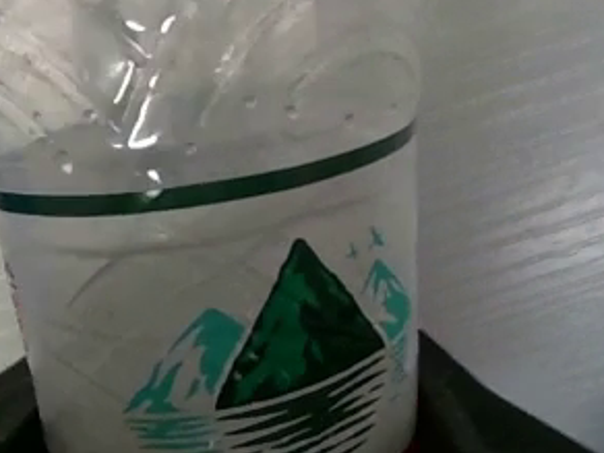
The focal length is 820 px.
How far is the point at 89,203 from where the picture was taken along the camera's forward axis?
83 mm

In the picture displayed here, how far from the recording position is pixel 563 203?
0.153 metres

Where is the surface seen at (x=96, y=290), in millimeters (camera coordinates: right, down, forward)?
(-22, 7, 86)

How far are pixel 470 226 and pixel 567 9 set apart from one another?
0.138 ft

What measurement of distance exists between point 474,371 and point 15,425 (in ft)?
0.316

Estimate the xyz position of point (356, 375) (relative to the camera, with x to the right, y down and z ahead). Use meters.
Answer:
(0.006, 0.017, 0.093)

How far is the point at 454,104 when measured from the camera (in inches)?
5.78

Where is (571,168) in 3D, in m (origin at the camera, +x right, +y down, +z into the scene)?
(0.050, -0.011, 0.152)

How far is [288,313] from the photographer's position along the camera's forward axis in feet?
0.290

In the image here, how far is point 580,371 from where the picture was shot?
0.163 m

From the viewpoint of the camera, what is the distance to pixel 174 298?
0.281 ft

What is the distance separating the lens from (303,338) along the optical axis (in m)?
0.089

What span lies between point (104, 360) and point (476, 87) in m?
0.088

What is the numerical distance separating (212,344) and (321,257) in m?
0.015

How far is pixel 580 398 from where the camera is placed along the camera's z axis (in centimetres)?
16.5

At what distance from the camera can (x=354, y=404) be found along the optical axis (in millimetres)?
93
